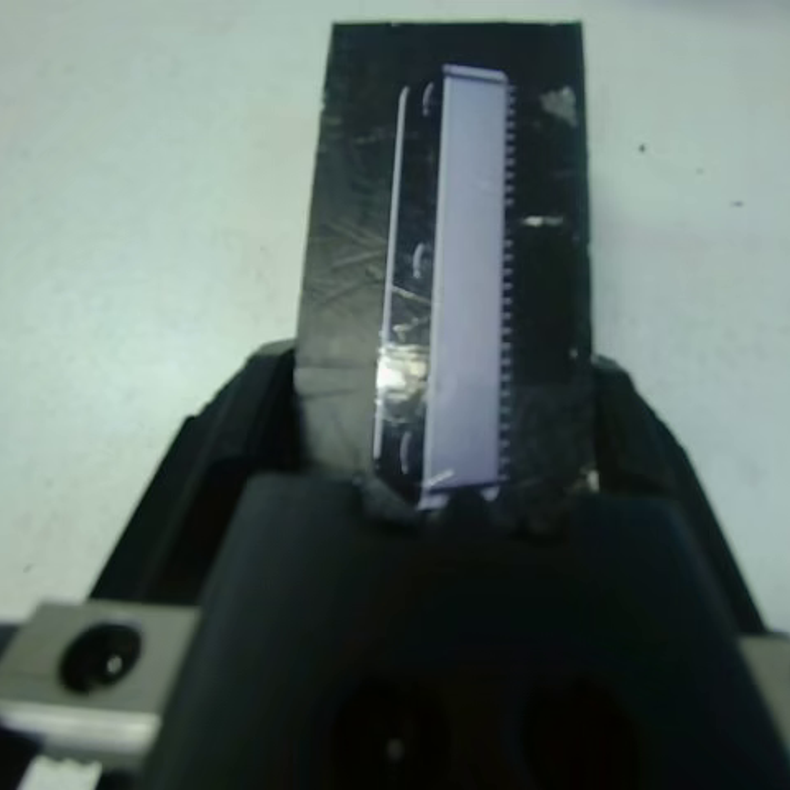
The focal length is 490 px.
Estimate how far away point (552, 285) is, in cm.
9.3
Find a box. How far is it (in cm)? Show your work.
Pixel: (445, 338)
Edges: (305, 275), (588, 272)
Apparent size = √((588 − 305)² + (275 − 272)²) = 283 px
Actual size ≈ 5.5 cm
Depth = focal length × actual size / apparent size = 490 × 5.5 / 283 = 9.5 cm
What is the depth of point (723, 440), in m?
0.13
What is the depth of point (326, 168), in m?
0.10
